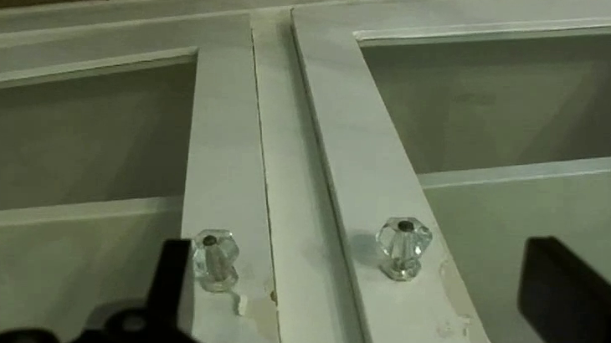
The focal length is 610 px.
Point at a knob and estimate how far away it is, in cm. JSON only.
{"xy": [404, 246], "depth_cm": 33.7}
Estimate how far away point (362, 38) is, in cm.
64.1
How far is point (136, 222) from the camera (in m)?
0.502
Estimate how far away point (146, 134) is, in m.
0.745
